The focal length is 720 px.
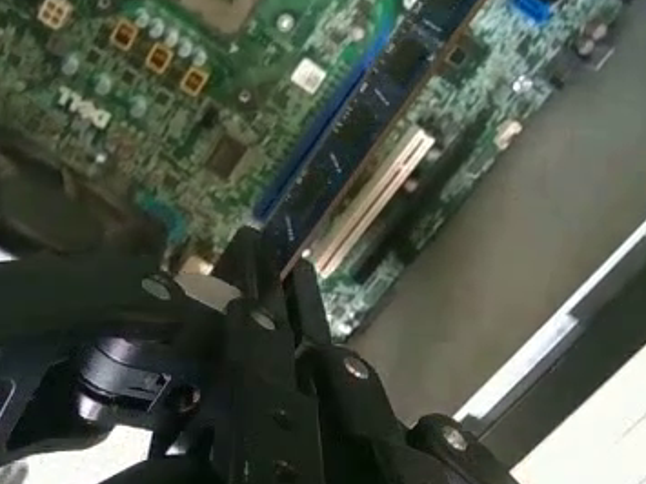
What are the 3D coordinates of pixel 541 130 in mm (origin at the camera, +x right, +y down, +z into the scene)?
(100, -51, 352)

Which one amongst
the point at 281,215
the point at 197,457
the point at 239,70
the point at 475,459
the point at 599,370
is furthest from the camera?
the point at 239,70

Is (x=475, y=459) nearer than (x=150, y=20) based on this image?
Yes

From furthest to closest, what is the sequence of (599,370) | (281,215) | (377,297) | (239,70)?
(377,297) > (239,70) > (599,370) > (281,215)

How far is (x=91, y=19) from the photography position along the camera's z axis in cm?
32.2

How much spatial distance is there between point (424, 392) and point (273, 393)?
0.754 feet

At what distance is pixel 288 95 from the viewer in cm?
34.5

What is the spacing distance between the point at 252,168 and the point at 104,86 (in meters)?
0.080

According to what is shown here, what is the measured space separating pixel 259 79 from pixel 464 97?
9.7 cm

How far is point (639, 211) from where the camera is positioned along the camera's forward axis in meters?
0.265

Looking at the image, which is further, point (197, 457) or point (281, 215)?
point (281, 215)

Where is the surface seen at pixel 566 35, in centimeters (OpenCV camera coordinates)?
(10.9, -9.3, 34.6)

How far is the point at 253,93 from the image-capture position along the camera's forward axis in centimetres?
34.3

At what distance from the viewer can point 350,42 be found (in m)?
0.338

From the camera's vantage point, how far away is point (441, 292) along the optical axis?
35.0 centimetres

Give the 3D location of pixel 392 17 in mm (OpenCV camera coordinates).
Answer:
(30, -100, 336)

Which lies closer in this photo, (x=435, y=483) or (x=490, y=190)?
(x=435, y=483)

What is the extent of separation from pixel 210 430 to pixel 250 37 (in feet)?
0.870

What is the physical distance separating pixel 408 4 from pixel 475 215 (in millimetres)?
103

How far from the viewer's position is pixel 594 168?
0.303 meters

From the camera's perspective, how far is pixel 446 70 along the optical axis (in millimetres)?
347

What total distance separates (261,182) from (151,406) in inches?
10.20

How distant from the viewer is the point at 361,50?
0.340 m
